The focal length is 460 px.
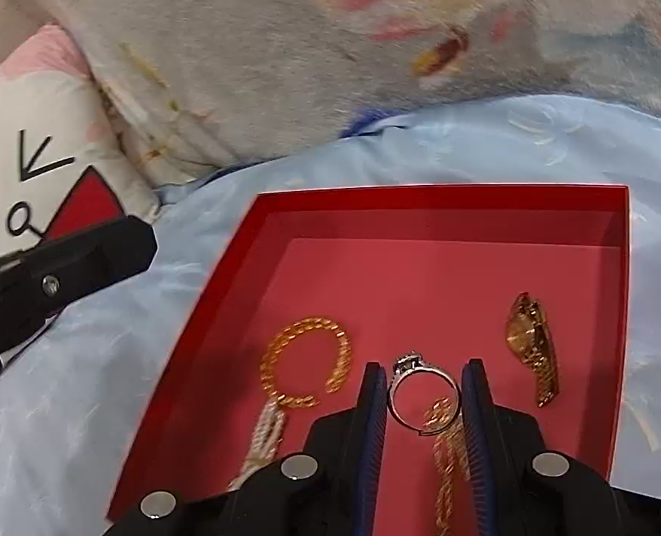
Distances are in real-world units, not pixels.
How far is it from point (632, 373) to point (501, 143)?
0.165 m

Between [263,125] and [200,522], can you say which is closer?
[200,522]

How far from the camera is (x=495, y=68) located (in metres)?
0.265

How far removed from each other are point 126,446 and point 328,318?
19.3cm

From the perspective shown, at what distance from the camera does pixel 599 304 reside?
0.211 meters

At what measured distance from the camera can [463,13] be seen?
238mm

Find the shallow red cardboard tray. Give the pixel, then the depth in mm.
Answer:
(439, 198), 257 mm

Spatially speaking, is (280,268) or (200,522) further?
(280,268)

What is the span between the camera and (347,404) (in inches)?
9.95

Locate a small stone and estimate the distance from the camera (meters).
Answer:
(421, 388), 0.237 meters

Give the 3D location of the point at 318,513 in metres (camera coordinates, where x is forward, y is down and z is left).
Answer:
(0.073, 0.042, 0.004)

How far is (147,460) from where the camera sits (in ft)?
0.822

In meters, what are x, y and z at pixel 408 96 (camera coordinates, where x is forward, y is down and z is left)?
(0.326, -0.128, -0.054)

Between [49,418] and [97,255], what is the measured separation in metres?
0.366

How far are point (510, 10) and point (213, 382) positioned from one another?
29.4cm

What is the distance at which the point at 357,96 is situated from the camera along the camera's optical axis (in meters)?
0.353

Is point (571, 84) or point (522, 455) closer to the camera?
point (522, 455)

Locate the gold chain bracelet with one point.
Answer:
(303, 365)

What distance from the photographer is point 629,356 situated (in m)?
0.193

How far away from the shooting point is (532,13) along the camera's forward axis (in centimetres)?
21.6
